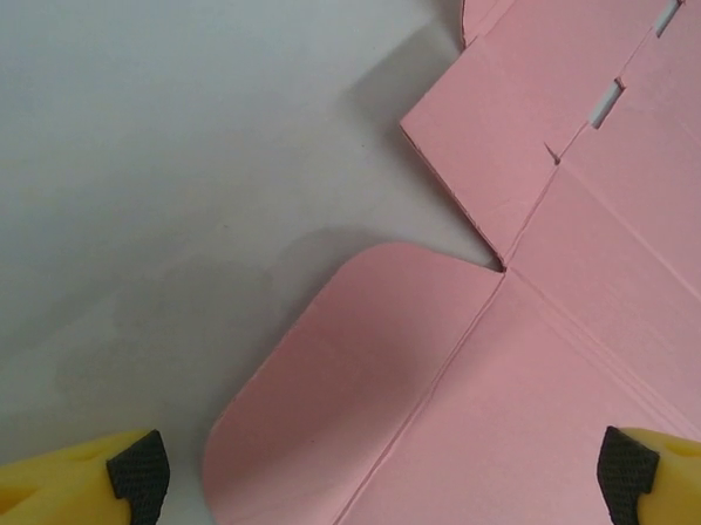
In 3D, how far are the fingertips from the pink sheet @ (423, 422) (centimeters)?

3

